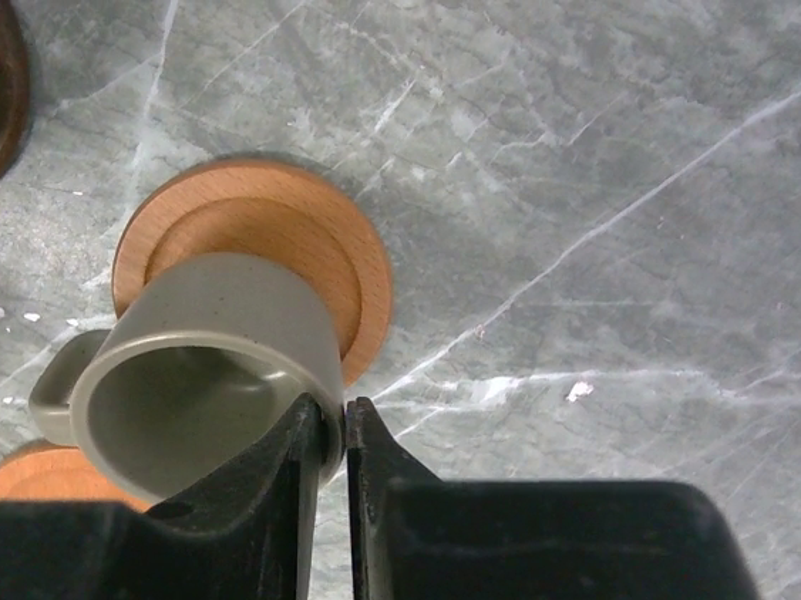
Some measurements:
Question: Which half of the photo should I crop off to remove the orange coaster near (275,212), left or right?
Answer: left

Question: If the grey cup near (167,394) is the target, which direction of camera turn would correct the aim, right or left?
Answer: left

